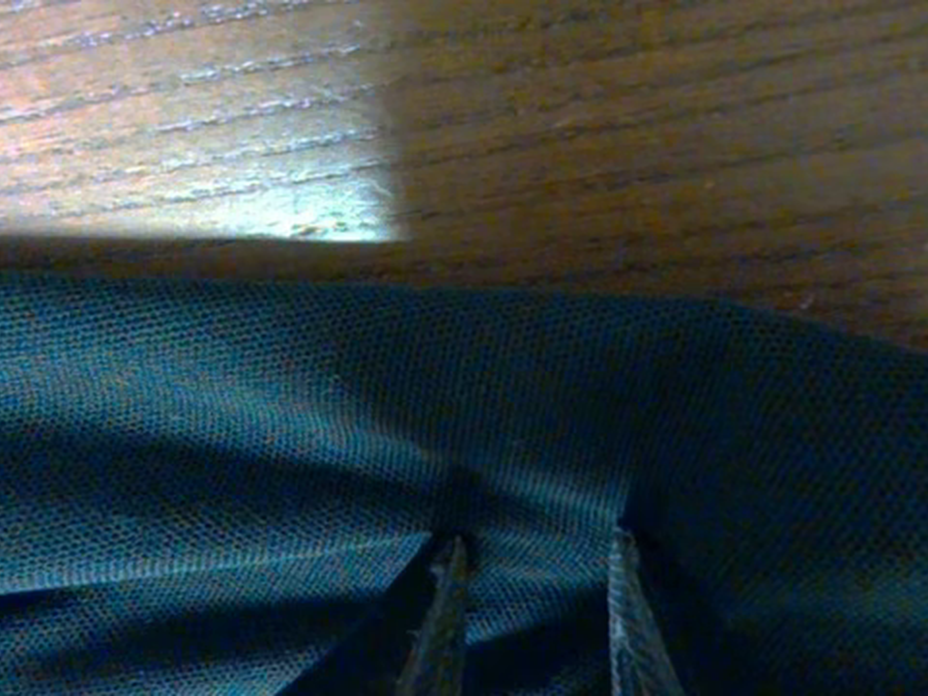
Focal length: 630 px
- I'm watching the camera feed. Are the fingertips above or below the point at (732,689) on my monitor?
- Above
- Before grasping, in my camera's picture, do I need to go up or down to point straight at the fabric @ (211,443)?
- Up
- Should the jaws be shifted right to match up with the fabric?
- No
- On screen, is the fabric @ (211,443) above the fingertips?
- Yes
